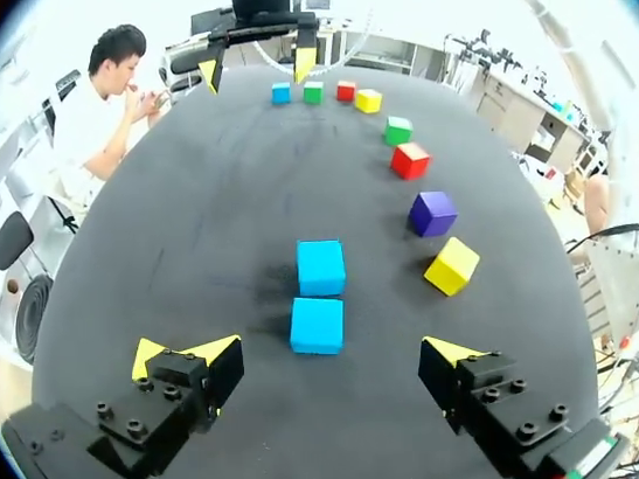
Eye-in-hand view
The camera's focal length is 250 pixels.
What's the distance to the red cube at (409,159) from the camera position, in cm?

24.8 centimetres.

How far away does the yellow cube at (450,264) sit from the point where this was shot, in cm?

16.8 centimetres.

What's the distance to the purple cube at (432,213) from the camera position, in cm?

19.8 centimetres.

Along the viewing direction, how far away is the point at (153,120), in cm?

86.2 centimetres.

Pick the farther one: the point at (308,428) or the point at (369,325).

The point at (369,325).

How far from the camera would you say the point at (353,219) is, in cm?

23.0 centimetres.

Depth of the point at (245,396) from the viewer, in cm?

13.7 centimetres.

How far back from the lens is the point at (455,356), in cm?

7.5 centimetres.

